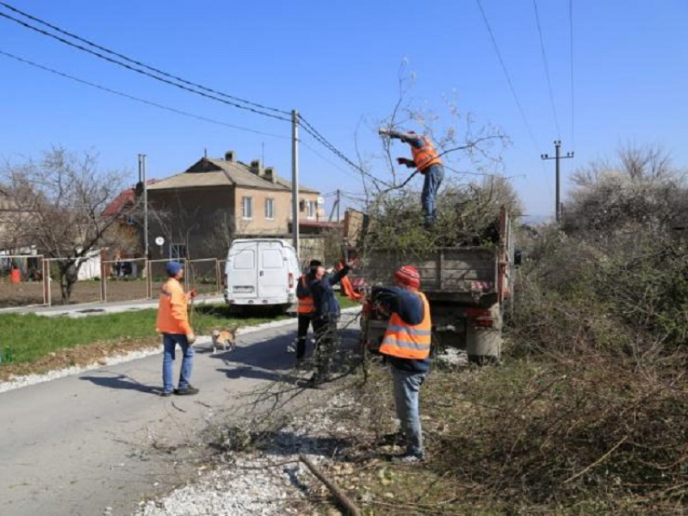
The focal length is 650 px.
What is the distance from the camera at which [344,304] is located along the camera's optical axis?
23.2 metres

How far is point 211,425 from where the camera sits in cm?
678

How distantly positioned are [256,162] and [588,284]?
41.9 metres

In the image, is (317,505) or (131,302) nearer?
(317,505)

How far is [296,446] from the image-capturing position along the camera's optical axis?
6.13 meters

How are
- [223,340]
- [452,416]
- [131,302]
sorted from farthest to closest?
[131,302] > [223,340] > [452,416]

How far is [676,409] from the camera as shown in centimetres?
463

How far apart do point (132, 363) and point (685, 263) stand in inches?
329

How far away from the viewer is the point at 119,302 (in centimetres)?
2177

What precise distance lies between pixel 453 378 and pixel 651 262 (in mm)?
3510

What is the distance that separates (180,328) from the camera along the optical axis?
8203mm

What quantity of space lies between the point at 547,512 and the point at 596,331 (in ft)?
14.0

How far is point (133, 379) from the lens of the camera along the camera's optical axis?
9234 mm

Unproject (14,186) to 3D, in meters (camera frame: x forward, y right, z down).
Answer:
(23.03, -11.76, -2.55)

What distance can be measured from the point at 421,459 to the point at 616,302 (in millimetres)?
5064

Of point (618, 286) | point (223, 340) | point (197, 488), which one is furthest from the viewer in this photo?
point (223, 340)

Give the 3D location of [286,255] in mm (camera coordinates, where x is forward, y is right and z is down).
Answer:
(17094, -1532, -54)

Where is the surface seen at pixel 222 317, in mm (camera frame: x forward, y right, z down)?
(17156, -3215, 1580)

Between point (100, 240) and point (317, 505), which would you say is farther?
point (100, 240)

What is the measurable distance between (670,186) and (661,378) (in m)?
25.0

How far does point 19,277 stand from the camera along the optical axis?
34.3 meters

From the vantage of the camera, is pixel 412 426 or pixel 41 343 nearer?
pixel 412 426

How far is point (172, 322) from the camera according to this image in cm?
823
